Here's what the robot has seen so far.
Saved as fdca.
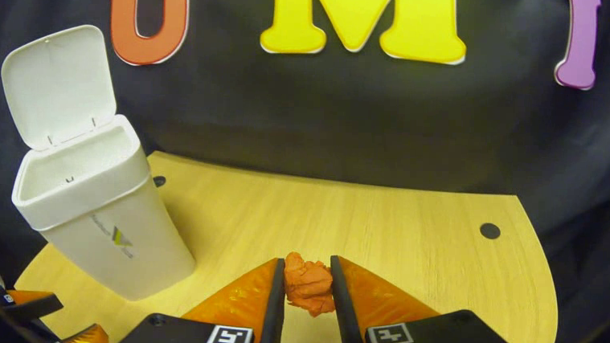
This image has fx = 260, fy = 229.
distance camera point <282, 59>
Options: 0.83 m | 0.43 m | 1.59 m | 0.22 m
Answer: 0.43 m
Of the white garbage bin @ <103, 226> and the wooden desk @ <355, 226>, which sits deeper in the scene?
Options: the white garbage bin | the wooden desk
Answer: the wooden desk
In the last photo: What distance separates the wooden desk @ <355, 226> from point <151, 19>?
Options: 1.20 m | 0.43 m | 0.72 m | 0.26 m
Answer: 0.72 m
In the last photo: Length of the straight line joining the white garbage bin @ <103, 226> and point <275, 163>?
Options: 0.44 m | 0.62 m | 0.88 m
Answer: 0.44 m
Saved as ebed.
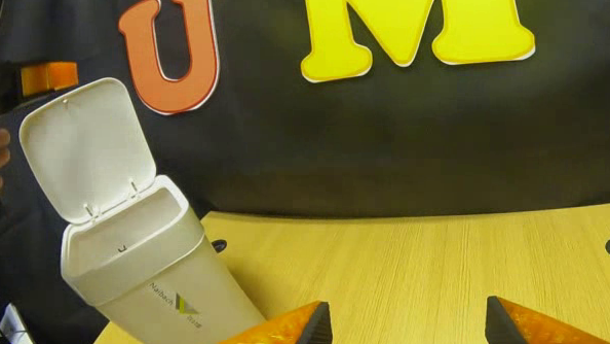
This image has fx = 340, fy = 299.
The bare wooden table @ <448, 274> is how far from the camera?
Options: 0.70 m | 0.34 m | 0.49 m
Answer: 0.49 m
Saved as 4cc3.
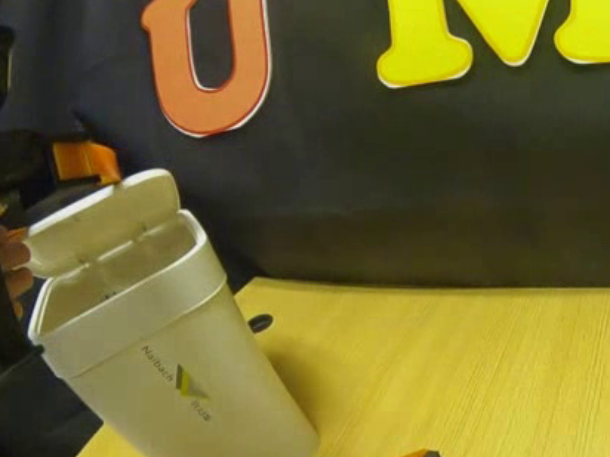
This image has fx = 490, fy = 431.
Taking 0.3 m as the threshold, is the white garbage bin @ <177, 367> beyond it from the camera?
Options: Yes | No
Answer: Yes
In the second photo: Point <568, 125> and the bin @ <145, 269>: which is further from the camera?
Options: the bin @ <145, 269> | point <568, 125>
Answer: point <568, 125>
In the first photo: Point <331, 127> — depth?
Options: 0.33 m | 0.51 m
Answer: 0.51 m
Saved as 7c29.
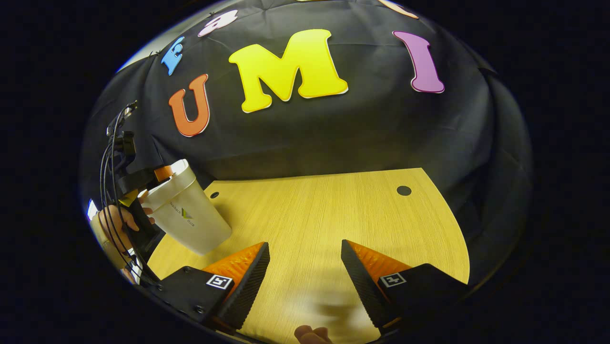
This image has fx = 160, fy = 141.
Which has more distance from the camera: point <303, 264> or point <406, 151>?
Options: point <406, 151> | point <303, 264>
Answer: point <406, 151>
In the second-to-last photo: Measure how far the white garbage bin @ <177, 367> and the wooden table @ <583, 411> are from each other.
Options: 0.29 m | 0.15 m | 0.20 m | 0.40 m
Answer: 0.40 m
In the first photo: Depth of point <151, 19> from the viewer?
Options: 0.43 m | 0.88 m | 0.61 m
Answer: 0.43 m
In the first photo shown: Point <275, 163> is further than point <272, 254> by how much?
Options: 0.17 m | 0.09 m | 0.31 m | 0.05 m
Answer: 0.17 m
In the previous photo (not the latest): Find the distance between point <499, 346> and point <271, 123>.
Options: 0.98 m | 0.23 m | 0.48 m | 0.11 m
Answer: 0.48 m
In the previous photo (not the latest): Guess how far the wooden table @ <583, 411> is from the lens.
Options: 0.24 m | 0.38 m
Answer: 0.38 m
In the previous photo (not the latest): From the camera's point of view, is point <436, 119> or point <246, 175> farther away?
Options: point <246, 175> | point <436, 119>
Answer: point <246, 175>
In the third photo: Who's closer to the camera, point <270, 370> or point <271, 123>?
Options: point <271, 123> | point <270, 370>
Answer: point <270, 370>
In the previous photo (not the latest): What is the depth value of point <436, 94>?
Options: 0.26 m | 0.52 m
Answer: 0.52 m
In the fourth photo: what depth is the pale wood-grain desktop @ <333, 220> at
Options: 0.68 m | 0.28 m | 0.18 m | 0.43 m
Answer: 0.43 m
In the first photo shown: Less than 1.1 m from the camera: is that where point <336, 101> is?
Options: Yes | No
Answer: Yes
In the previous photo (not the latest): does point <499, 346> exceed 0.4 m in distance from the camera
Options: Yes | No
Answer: Yes
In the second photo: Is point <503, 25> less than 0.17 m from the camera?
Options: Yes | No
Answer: No
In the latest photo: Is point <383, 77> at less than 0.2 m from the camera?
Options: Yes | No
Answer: No
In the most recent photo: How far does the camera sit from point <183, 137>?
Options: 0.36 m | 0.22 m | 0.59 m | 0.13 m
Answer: 0.59 m
